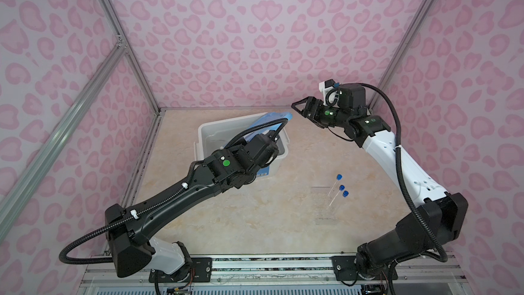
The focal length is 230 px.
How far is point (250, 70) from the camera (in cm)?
109.0
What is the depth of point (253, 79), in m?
1.129
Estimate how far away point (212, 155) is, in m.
0.494
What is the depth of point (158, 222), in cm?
42.3
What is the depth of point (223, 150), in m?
0.503
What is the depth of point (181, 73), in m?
1.100
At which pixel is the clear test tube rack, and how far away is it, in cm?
(330, 216), 85.8 cm
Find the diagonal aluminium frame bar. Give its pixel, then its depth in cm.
(89, 91), 73.7 cm
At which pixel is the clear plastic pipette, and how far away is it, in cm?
(242, 193), 92.3 cm
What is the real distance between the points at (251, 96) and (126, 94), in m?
0.593
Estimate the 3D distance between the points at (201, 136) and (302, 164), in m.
0.463
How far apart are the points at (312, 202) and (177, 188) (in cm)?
62.3
